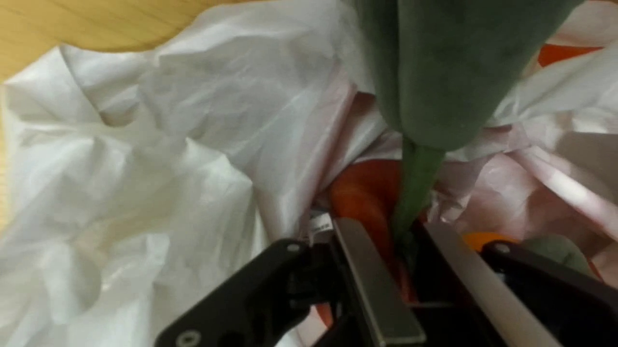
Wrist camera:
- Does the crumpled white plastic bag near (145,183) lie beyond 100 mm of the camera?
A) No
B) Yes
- B) Yes
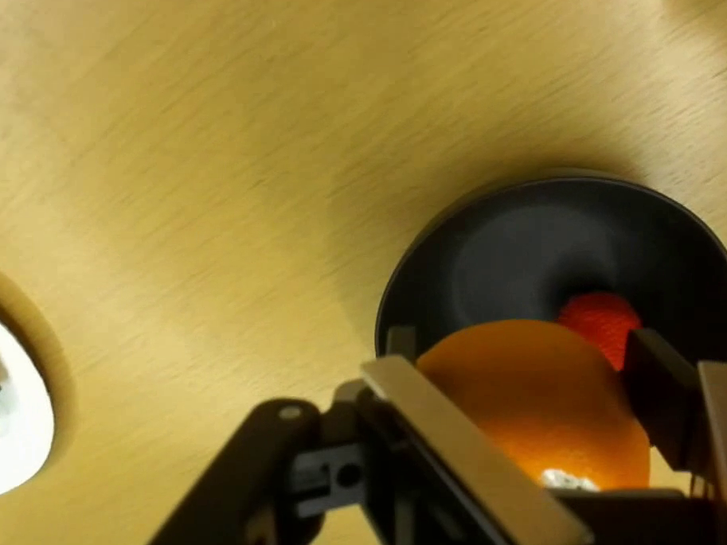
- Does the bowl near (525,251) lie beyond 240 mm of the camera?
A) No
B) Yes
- B) Yes
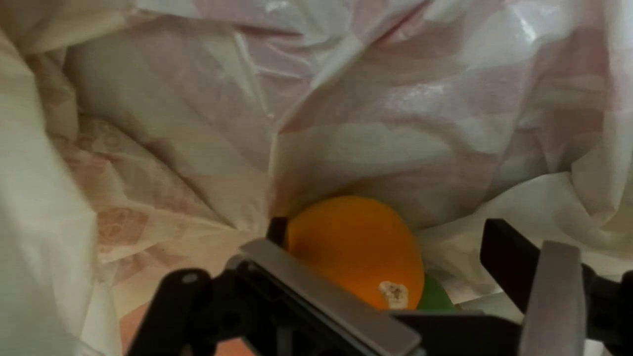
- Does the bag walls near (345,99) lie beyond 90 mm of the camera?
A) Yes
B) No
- A) Yes
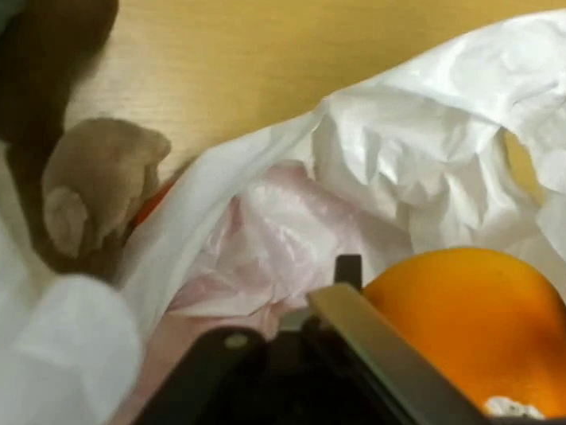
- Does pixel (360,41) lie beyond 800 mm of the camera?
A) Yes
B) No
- B) No
